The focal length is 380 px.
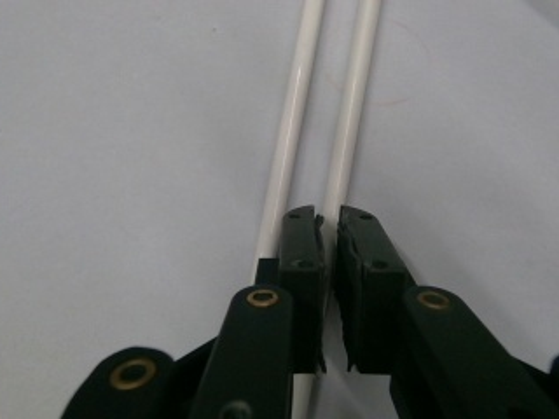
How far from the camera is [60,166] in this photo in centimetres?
12.2

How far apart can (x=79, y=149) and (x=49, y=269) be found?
39 millimetres

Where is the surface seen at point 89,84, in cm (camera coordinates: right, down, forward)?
(-6.5, -4.3, 13.2)

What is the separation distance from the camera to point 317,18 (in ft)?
0.465

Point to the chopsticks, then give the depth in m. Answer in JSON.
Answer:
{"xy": [294, 112], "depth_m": 0.128}

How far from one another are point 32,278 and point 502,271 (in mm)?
136

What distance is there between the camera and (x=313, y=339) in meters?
0.072

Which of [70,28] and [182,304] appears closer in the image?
[182,304]

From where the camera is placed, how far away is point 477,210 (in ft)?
0.380

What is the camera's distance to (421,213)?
115 millimetres

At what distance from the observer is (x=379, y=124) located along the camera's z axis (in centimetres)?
12.6

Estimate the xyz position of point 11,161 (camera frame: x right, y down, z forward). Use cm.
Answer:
(-8.6, -1.5, 12.2)

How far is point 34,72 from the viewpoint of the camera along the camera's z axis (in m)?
0.134

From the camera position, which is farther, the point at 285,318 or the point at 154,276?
the point at 154,276

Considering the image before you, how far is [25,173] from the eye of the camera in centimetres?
12.1

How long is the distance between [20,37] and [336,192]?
128 millimetres

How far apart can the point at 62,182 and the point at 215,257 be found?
0.180 ft

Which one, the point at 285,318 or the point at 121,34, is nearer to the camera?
the point at 285,318
